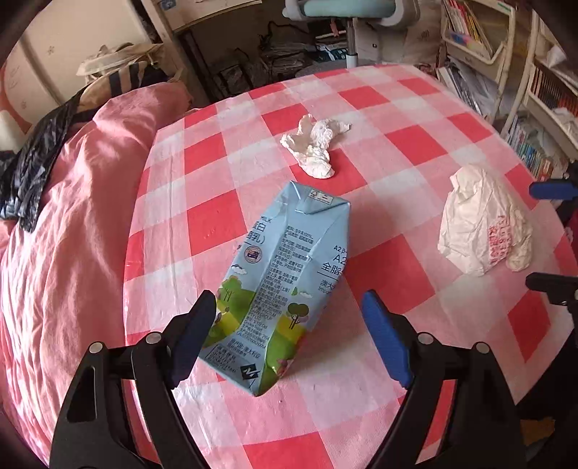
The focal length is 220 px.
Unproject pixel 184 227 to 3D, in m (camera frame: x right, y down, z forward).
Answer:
(-0.100, -0.007, 0.199)

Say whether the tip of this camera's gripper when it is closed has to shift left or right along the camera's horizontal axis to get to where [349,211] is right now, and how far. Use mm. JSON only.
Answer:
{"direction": "right", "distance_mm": 37}

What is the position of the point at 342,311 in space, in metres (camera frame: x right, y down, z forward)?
(0.037, 0.052, 0.140)

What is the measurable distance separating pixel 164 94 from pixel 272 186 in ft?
1.36

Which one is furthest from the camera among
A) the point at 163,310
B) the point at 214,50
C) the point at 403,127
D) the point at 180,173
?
the point at 214,50

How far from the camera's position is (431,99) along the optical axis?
225mm

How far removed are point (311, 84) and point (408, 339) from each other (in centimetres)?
34.2

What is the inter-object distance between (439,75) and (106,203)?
1.05 meters

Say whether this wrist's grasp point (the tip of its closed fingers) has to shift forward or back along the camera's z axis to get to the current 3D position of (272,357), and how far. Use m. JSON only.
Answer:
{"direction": "back", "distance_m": 0.027}

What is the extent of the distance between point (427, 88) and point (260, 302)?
0.37 metres

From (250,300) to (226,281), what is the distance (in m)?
0.02

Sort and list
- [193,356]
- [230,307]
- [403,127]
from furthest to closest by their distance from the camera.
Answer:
[403,127]
[230,307]
[193,356]

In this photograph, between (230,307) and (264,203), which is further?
(264,203)

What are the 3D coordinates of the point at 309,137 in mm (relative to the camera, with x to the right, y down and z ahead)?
(23, -102, 218)

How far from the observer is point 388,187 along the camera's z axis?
0.18m

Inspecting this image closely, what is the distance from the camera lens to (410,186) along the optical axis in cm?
17.4

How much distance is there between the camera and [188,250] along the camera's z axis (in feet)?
0.61

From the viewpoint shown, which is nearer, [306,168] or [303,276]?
[303,276]

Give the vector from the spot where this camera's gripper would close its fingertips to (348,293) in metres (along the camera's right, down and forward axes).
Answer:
(0.042, 0.006, 0.015)

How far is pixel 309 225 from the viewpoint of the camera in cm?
12.8

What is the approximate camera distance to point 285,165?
0.690 ft

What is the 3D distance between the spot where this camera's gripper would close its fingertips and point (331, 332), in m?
0.04

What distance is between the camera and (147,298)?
16.9cm

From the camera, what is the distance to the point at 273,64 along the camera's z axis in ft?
3.29

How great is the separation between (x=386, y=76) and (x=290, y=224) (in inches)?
12.79

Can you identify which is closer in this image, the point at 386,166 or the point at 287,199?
the point at 287,199

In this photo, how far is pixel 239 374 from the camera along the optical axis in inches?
3.81
